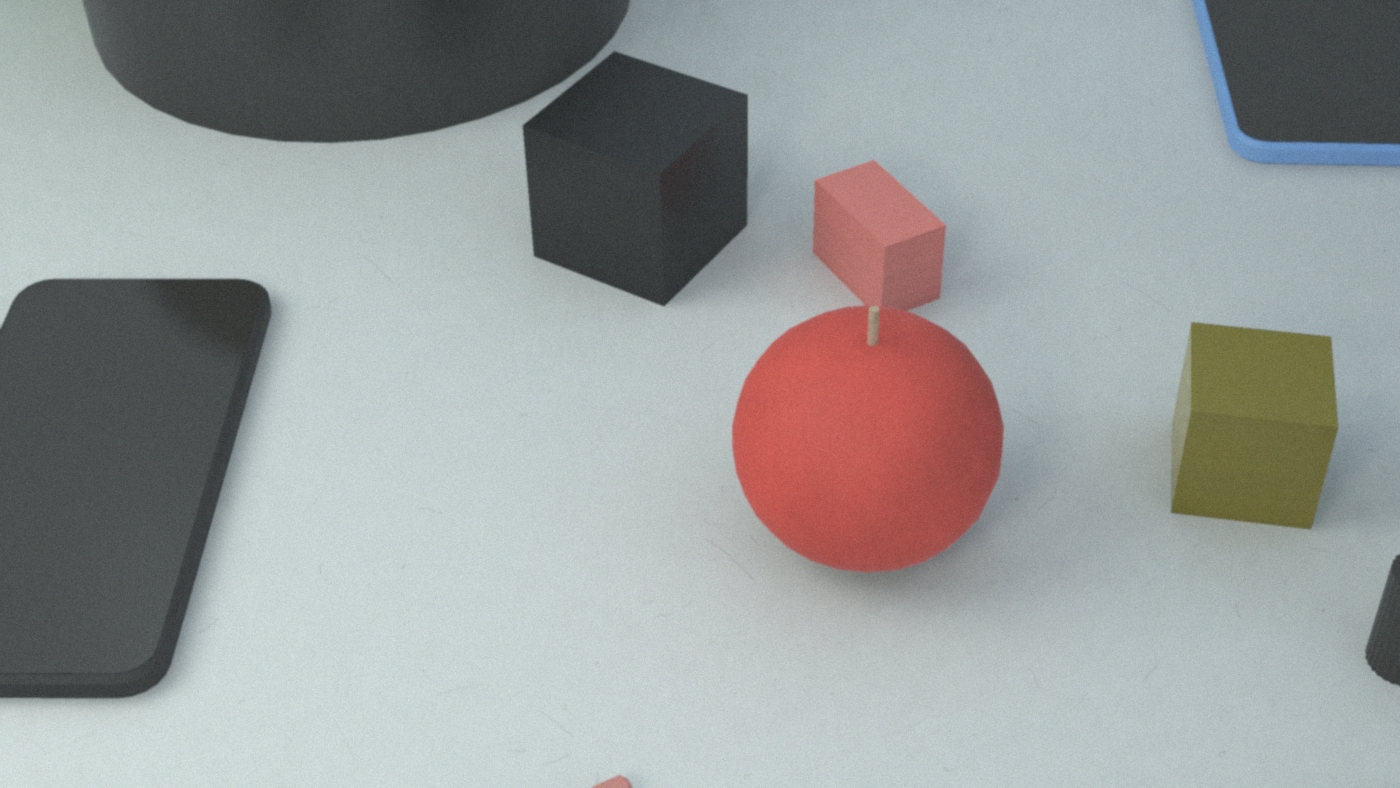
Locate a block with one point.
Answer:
[1253, 425]

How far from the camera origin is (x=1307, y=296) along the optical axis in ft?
1.903

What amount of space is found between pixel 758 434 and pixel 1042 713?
9.3cm

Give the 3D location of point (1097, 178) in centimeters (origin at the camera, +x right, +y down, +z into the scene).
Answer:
(12.5, -6.8, 62.6)

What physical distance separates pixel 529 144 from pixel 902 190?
0.357 ft

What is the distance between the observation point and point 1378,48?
66.7 cm

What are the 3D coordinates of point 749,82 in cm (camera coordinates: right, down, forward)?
(1.7, -10.5, 67.2)

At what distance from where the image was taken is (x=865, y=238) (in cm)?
56.6

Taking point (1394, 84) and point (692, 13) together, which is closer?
point (1394, 84)

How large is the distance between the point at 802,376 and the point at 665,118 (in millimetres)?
131

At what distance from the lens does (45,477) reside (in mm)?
517

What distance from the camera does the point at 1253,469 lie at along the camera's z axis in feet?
1.636

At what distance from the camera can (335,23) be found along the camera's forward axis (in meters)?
0.618

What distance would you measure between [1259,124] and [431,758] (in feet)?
1.126

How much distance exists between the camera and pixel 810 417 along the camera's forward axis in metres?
0.463

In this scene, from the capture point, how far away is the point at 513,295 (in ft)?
1.922

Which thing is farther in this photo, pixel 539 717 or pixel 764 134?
pixel 764 134

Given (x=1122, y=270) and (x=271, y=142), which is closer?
(x=1122, y=270)

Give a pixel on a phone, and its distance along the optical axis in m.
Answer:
(113, 470), 0.519 m
